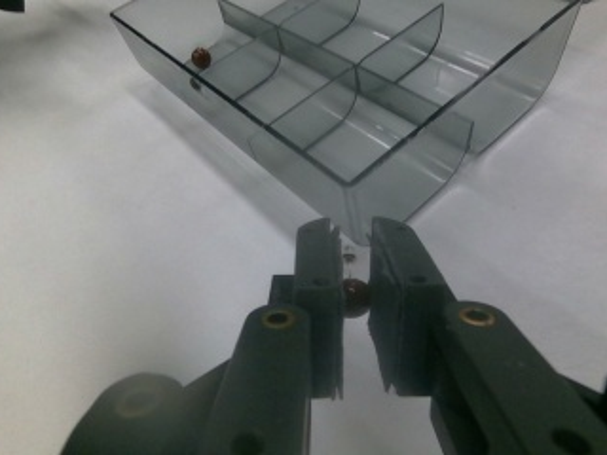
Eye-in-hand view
From the lens, the spot at <91, 72> is about 0.27 m away.
The depth at the spot at <604, 93> is 0.18 m.
When the spot at <568, 88> and the spot at <439, 260> are compared by camera distance, the farther is the spot at <568, 88>.
The straight-line distance between the spot at <604, 93> and the spot at <54, 217> is 0.26 m.
Of the spot at <54, 217> and the spot at <19, 349>, the camera is closer to the spot at <19, 349>.
A string stretched from the spot at <568, 88> to the spot at <213, 264> would measure 0.17 m.
The real-world distance between the spot at <439, 260> and the spot at <19, 349> is approximately 0.16 m.
